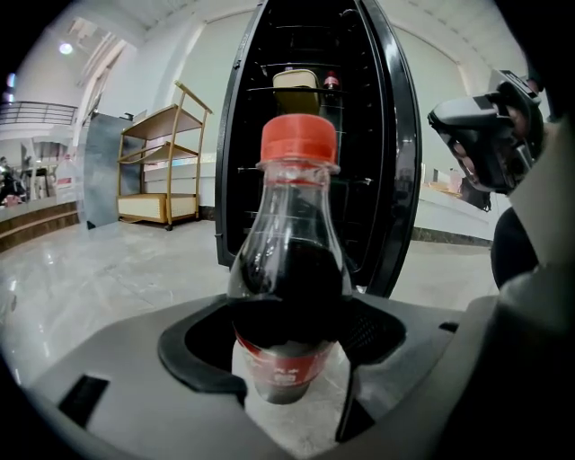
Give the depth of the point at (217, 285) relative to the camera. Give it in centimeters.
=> approximately 28.5 cm
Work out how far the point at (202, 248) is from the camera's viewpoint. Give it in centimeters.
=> approximately 46.8 cm
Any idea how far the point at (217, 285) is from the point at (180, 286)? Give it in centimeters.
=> approximately 9.2 cm
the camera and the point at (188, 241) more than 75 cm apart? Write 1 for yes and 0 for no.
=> 0
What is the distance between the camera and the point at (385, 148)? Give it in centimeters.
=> approximately 21.3 cm
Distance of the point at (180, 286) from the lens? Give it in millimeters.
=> approximately 254 mm
